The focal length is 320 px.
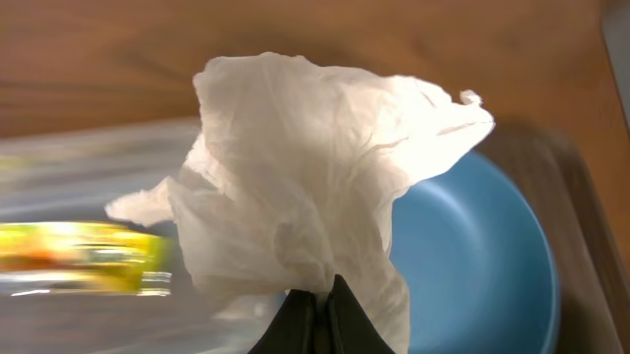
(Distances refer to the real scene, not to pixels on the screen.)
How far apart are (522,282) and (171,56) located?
1.196 ft

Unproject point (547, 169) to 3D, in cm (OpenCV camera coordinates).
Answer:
(22.7, -0.8, 31.4)

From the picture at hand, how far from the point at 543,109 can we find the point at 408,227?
20.5 cm

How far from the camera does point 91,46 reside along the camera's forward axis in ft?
0.99

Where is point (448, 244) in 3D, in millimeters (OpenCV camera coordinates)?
(112, 58, 275)

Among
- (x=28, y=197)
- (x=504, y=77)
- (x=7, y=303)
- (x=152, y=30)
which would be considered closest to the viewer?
(x=7, y=303)

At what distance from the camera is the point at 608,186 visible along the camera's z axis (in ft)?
1.04

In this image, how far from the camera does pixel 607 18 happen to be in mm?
379

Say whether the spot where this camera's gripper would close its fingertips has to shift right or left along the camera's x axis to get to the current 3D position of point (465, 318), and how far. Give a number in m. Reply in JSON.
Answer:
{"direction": "right", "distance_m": 0.120}

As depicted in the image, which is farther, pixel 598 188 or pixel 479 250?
pixel 598 188

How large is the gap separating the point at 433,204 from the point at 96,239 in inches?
10.75

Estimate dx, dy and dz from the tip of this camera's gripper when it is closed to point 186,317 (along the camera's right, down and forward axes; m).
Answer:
(-0.101, 0.075, 0.151)

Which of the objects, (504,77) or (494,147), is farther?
(504,77)

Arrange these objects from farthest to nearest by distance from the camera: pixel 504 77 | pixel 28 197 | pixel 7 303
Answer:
pixel 504 77 > pixel 28 197 > pixel 7 303

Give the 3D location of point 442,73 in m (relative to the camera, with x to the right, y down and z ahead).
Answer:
(0.130, -0.109, 0.333)

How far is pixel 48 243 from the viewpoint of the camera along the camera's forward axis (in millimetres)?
234

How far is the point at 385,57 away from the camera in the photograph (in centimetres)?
33.1

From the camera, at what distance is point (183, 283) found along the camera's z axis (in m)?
0.25

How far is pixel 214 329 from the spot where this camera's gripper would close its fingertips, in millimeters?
190

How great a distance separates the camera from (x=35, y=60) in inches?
11.45

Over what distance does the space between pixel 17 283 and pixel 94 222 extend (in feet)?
0.21

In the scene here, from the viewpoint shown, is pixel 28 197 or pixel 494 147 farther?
pixel 494 147

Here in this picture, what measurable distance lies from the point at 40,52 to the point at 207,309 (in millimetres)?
282

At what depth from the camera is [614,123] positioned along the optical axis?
339 mm

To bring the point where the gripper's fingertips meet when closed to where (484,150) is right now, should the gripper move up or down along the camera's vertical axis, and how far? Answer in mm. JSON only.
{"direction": "up", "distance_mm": 60}

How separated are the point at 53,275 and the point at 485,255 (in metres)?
0.34

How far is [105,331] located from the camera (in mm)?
237
